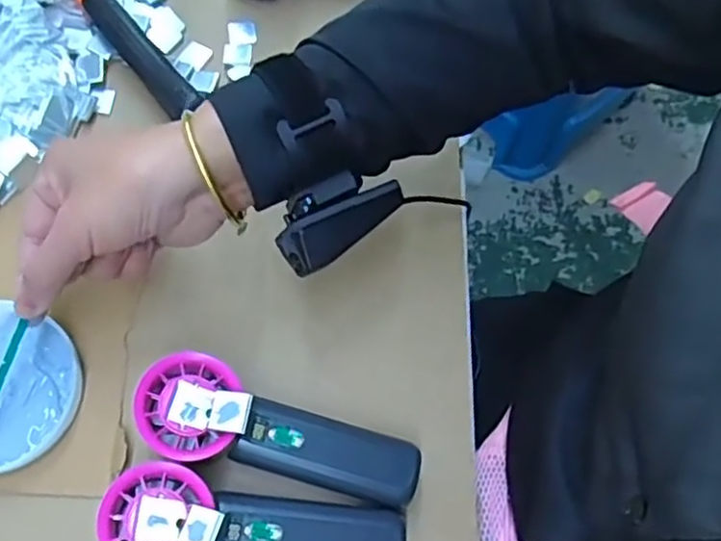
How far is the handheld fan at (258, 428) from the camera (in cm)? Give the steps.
Endpoints: (134, 388), (417, 483)
True span ≈ 16.4 cm
Span in pixels = sqrt((417 - 134)^2 + (483 - 388)^2) = 299 px
Focal length ≈ 670 px
Distance from the camera = focal length * true span / span in pixels = 670 * 16.4 / 299 = 36.7 cm
